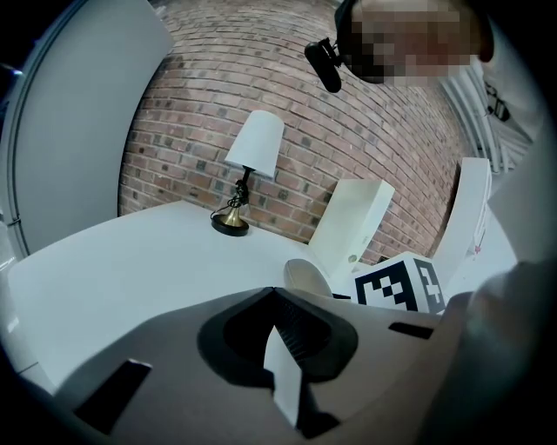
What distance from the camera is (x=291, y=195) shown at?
0.544m

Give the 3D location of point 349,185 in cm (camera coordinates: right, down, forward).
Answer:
(26.7, -13.6, 43.8)

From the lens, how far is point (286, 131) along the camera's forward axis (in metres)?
0.467

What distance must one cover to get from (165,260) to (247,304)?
0.236m

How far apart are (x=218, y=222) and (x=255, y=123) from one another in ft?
1.044

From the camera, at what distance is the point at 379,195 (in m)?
0.300

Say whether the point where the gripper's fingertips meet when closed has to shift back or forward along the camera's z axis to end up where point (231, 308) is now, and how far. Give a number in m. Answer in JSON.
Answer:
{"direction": "back", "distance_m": 0.043}

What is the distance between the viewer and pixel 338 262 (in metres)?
0.363

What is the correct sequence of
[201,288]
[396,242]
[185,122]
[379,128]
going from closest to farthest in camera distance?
[201,288], [185,122], [379,128], [396,242]

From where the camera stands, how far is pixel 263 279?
27.5cm

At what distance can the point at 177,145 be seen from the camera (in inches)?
17.72

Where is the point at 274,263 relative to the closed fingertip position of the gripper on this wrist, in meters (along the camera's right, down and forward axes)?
(-0.014, 0.061, 0.242)

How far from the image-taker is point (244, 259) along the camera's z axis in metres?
0.317

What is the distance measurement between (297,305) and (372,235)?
1.210 feet

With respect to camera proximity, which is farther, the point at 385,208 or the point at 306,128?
the point at 306,128

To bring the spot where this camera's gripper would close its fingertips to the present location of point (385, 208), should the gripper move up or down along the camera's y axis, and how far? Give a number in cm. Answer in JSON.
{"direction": "up", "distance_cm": 9.4}

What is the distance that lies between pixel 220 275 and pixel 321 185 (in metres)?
0.504

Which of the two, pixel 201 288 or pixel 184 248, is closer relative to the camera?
pixel 201 288

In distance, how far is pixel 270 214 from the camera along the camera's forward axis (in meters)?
0.563

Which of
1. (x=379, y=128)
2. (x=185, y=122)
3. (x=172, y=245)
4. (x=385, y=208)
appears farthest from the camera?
(x=379, y=128)

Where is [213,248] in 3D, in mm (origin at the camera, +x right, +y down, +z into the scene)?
(-159, 65, 309)

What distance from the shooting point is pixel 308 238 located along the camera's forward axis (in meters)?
0.606

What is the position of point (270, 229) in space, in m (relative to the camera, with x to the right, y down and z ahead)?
(-0.029, 0.030, 0.582)

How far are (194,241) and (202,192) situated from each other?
0.304 m

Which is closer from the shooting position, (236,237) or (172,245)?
(172,245)

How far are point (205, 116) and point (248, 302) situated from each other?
670 mm

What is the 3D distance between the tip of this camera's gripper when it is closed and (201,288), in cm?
16.7
